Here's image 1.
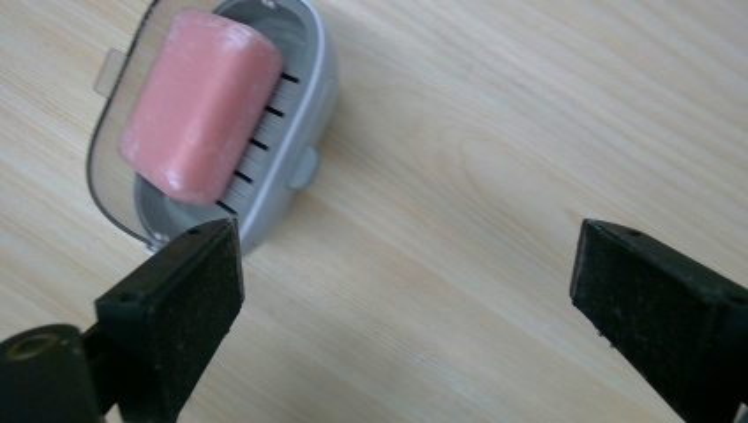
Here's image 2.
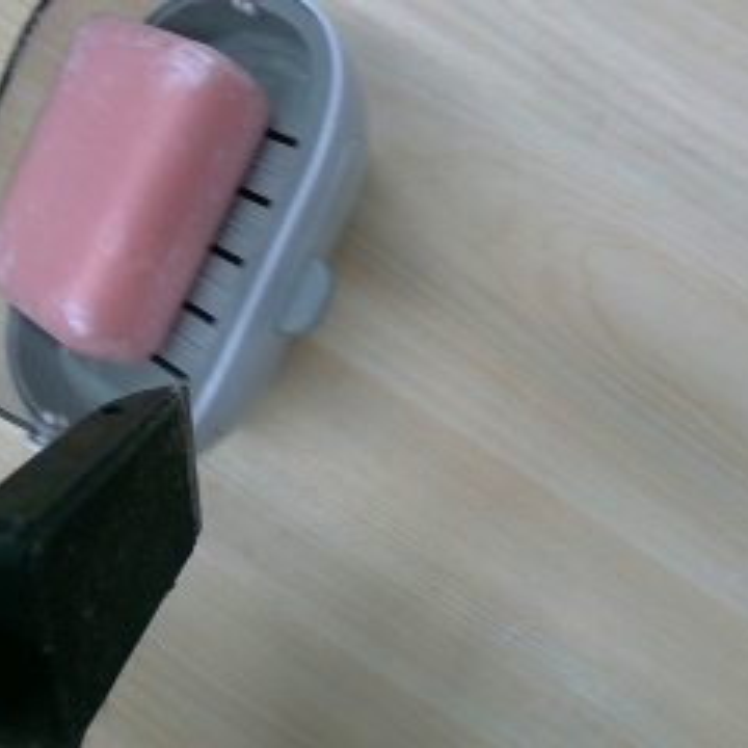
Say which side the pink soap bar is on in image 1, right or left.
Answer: left
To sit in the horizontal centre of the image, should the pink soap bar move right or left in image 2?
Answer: right
